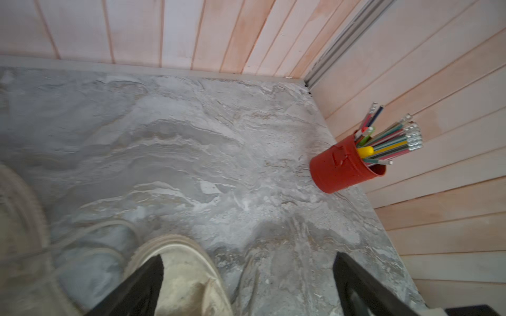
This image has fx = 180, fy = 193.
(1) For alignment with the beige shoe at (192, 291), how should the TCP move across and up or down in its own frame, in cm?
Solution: Move 5.7cm left and 10.6cm down.
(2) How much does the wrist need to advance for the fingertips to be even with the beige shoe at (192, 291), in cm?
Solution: I'd say 4.4cm.
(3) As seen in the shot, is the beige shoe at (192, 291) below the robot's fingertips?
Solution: Yes.
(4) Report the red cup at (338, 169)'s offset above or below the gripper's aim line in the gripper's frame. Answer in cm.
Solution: The gripper should go 8.5cm down.
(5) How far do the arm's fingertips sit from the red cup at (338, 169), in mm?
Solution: It's 318mm.
